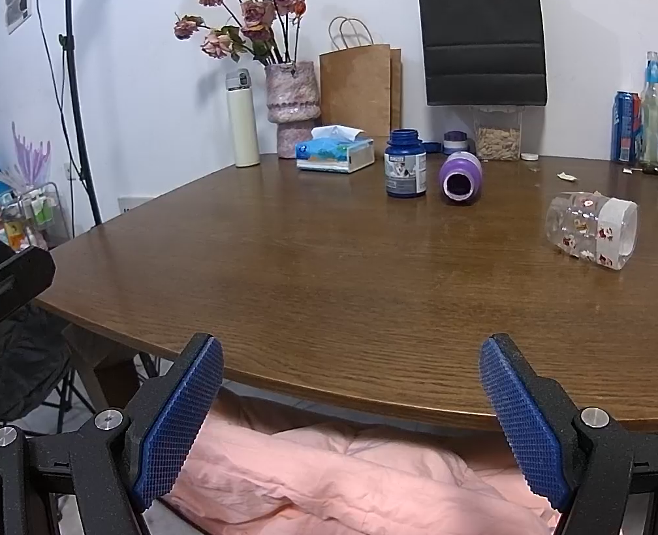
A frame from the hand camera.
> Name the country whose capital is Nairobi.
Kenya
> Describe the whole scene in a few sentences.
A brown wooden table with a curved front edge stands near a white wall, with a vase of flowers, a paper bag, a tissue box and several containers on it. A purple container and a clear jar lie on their sides on the tabletop. Two black gripper fingers with blue textured pads reach in from the bottom, and pink fabric is visible below the table edge.
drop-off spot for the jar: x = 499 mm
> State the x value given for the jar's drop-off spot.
The x value is 499 mm.
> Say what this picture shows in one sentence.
A gripper with blue textured pads faces a brown table holding bottles, a tissue box, a paper bag and a vase of flowers.
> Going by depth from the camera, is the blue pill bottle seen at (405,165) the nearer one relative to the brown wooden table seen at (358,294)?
no
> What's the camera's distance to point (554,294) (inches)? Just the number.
12.1
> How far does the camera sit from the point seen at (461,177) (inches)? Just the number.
20.4
